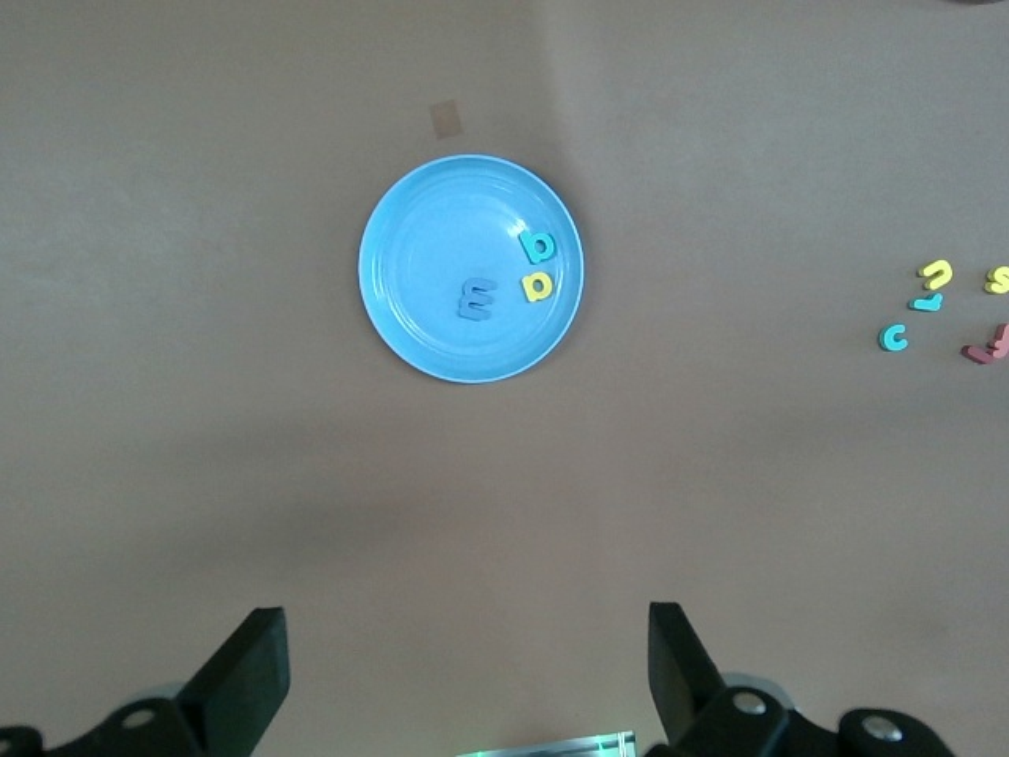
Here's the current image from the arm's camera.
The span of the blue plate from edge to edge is 198 mm.
